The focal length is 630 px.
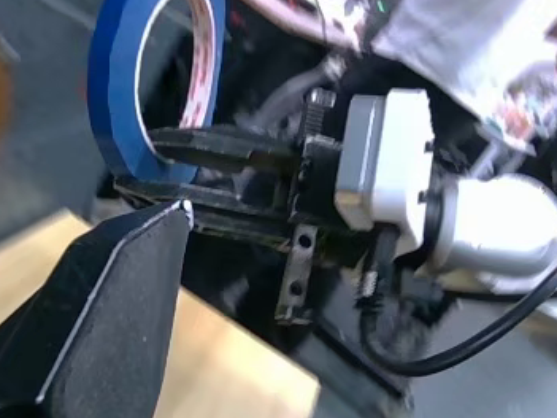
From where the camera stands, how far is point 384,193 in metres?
0.24

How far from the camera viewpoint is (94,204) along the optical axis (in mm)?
688

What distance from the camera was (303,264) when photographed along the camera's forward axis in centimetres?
26.7

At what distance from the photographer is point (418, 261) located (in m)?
0.32

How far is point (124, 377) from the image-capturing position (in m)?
0.08

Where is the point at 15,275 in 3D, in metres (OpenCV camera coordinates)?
(-0.198, 0.051, 0.500)

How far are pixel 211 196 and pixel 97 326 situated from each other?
226 mm

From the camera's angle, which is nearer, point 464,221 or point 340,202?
point 340,202

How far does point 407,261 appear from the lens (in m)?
0.32

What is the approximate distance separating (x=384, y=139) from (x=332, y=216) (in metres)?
0.04

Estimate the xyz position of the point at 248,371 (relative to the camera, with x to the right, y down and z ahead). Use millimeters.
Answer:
(-25, 139, 546)

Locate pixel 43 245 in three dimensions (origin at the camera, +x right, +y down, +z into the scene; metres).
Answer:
(-0.196, 0.031, 0.551)

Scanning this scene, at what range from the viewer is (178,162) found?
34.6cm

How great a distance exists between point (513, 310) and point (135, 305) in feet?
0.83

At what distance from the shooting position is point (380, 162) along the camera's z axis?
0.805 feet

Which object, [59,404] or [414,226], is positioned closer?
[59,404]

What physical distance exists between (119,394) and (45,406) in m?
0.02

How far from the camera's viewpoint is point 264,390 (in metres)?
0.53

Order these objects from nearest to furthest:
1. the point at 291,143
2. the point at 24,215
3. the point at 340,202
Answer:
the point at 340,202, the point at 291,143, the point at 24,215

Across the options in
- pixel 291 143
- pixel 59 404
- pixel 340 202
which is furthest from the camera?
pixel 291 143

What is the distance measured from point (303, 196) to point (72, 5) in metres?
0.22

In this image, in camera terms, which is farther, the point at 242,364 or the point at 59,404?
the point at 242,364

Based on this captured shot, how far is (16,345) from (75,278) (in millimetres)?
11
